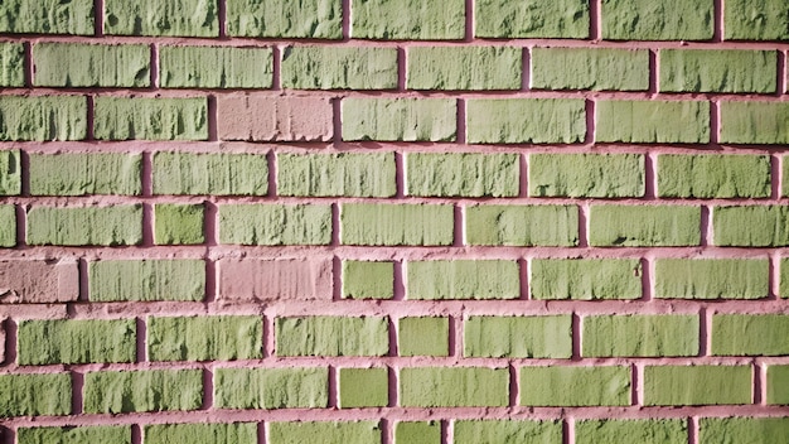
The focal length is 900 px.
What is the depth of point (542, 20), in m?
1.681
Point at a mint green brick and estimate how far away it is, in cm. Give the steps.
Pixel: (143, 391)
Opposite edges: (85, 394), (202, 387)
Size in the image = sqrt((202 - 85)^2 + (394 - 387)^2) = 117 px
True size ≈ 21.6 cm
Distance from the camera = focal length * true size / size in the image = 900 * 21.6 / 117 = 166.2 cm
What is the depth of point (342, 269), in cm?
167.5
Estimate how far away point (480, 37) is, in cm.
167.8
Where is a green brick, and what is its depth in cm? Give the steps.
Pixel: (526, 120)
Opposite edges: (466, 121), (585, 120)
Size in the image = sqrt((585 - 466)^2 + (121 - 120)^2) = 119 px
True size ≈ 22.0 cm
Distance from the camera = focal length * true size / size in the image = 900 * 22.0 / 119 = 166.4 cm
